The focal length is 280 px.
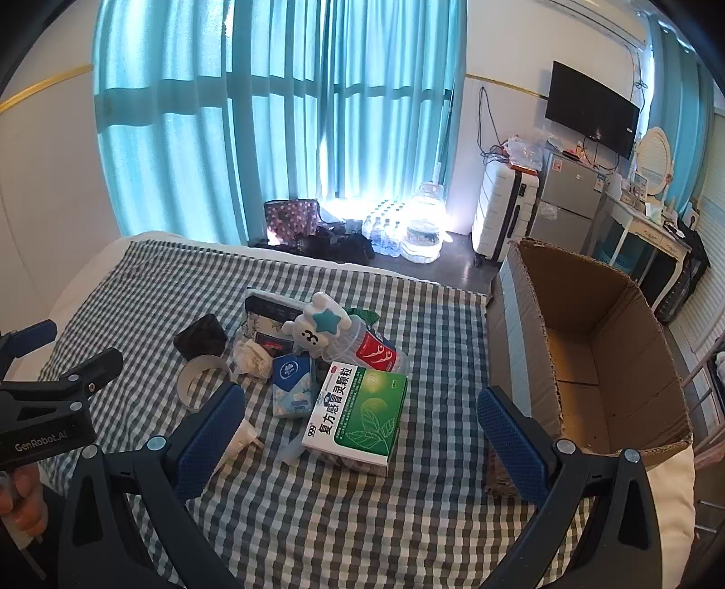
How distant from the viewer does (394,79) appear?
1.40m

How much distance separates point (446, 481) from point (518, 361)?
0.477 ft

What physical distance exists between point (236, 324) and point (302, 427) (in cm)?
19.4

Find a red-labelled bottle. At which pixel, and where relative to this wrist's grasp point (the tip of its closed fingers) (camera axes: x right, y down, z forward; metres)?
[376, 351], offset (0.014, 0.012, 0.158)

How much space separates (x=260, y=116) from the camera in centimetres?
114.9

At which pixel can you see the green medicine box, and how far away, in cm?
(358, 415), 23.4 cm

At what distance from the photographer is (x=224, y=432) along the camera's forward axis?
0.08 m

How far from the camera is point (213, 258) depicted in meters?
0.50

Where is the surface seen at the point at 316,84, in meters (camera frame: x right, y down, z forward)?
(-0.301, -1.460, 1.426)

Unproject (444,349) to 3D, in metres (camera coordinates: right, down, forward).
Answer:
(0.114, 0.062, 0.374)

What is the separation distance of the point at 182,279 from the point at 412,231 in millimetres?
1239

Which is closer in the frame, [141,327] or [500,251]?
[141,327]

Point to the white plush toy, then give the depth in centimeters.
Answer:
(317,326), 28.4 centimeters

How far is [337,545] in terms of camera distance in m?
0.19

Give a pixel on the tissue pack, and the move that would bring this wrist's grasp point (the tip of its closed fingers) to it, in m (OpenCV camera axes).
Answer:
(293, 385), offset (-0.078, 0.055, 0.172)

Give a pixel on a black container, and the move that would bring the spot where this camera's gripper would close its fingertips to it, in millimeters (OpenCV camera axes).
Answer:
[200,342], offset (-220, 16, 205)

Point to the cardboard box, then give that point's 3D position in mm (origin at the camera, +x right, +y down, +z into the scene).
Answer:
[589, 317], at (359, 21, 335)

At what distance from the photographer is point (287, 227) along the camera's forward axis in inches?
62.93

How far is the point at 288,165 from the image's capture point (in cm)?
155.0

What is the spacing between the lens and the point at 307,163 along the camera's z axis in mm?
1706

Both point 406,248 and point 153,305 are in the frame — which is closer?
point 153,305

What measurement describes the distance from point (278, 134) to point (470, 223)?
4.571 ft

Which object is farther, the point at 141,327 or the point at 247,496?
the point at 141,327
